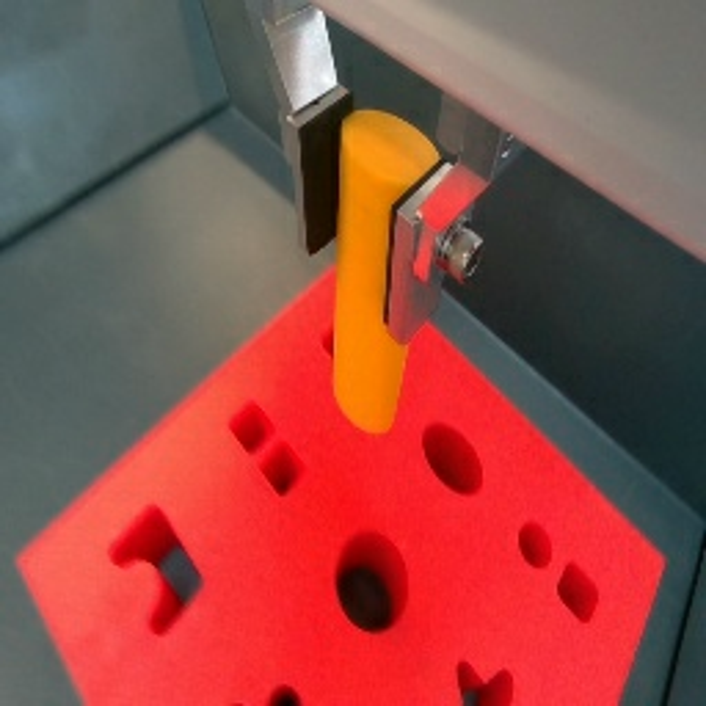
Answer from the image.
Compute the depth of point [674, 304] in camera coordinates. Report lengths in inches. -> 10.2 in.
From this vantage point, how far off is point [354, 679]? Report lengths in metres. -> 0.189 m.
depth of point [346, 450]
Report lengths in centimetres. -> 23.6 cm.
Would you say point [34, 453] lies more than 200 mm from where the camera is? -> Yes.
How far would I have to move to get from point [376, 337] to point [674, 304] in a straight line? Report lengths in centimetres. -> 21.6 cm.
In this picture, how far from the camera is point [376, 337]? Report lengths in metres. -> 0.158 m.
